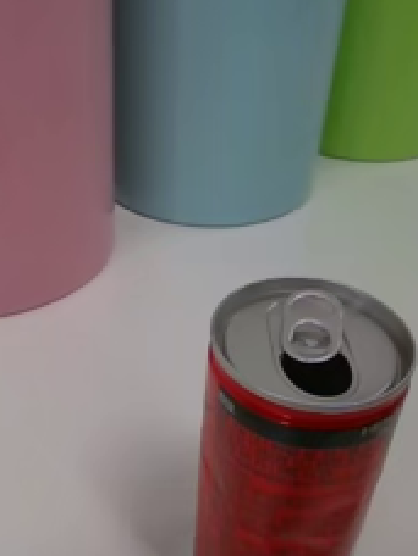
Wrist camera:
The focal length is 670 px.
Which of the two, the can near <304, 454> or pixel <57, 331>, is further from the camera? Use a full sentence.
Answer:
In this photo, of the can near <304, 454> and pixel <57, 331>, the more distant one is pixel <57, 331>.
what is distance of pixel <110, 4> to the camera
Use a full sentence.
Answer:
The z-distance from the camera to pixel <110, 4> is 31.8 cm.
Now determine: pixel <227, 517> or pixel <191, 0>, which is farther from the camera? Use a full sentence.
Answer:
Checking pixel <227, 517> against pixel <191, 0>, the farther from the camera turns out to be pixel <191, 0>.
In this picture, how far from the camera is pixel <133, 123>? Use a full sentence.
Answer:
Pixel <133, 123> sits 39.9 cm from the camera.
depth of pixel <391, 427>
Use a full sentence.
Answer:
The z-distance from the camera to pixel <391, 427> is 16.7 cm.
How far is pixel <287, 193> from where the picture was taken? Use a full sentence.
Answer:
The camera is separated from pixel <287, 193> by 42.9 cm.
